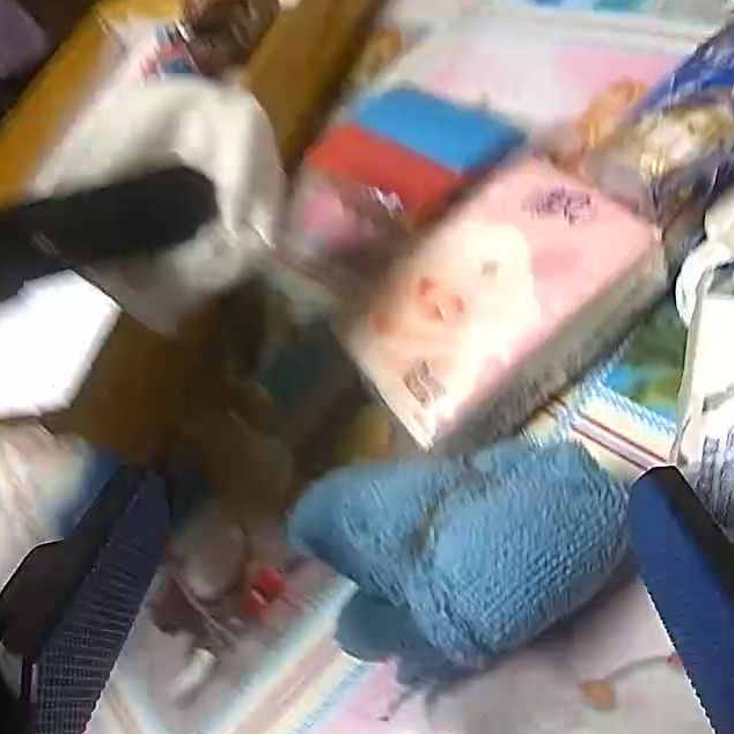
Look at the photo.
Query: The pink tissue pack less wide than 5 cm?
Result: no
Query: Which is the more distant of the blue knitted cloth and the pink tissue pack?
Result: Between the blue knitted cloth and the pink tissue pack, the object deeper in the scene is the pink tissue pack.
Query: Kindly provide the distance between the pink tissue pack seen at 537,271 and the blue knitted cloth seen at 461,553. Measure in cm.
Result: The distance of the pink tissue pack seen at 537,271 from the blue knitted cloth seen at 461,553 is about 7.6 cm.
